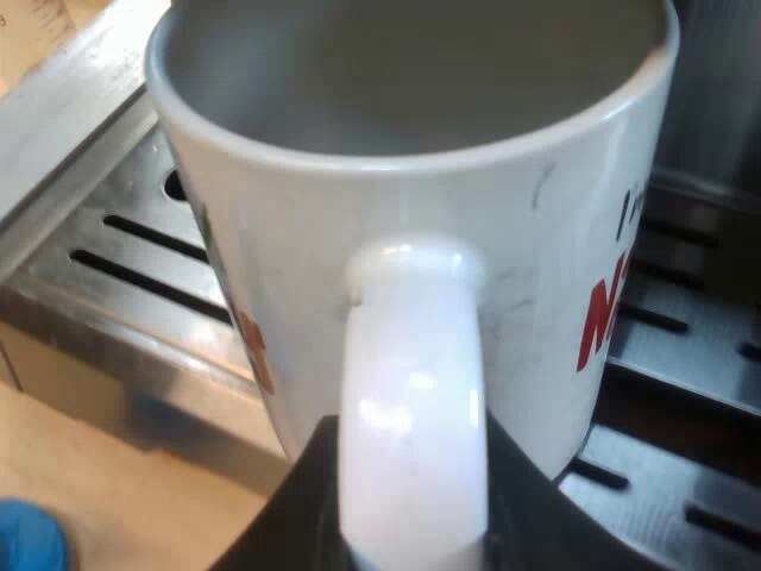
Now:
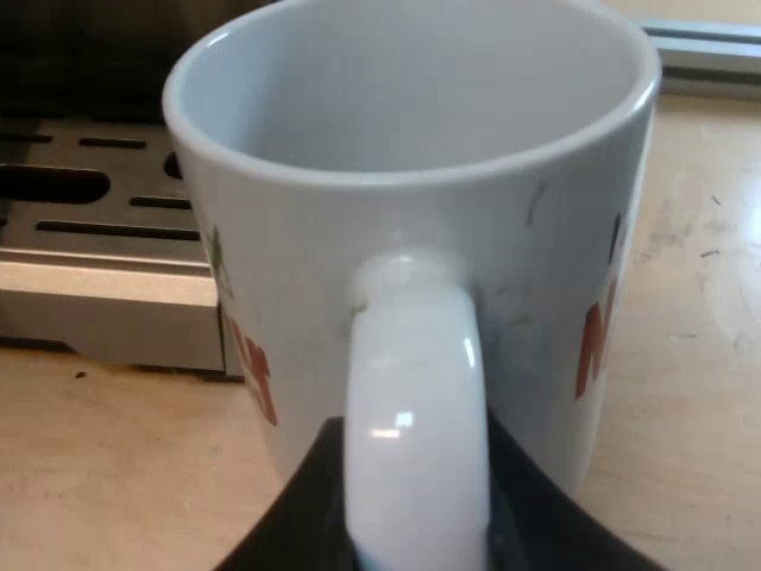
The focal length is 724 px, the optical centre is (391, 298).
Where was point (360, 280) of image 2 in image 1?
moved
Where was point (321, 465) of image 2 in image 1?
on the gripper
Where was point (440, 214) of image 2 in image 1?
moved
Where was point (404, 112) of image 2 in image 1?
out of view
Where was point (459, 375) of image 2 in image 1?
moved
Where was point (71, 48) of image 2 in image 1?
[722, 152]
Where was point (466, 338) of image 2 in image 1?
moved
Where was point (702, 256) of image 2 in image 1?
out of view
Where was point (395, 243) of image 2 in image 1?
moved
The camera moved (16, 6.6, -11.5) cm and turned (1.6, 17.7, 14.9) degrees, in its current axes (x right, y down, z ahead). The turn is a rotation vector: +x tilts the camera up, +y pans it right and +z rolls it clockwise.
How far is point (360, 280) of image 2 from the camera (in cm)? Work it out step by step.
In image 1: it moved, so can't triangulate
Depth by eye ≈ 10.1 cm
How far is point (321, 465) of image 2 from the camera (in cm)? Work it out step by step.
In image 1: it moves with the camera, so can't triangulate
Depth by eye ≈ 8.4 cm
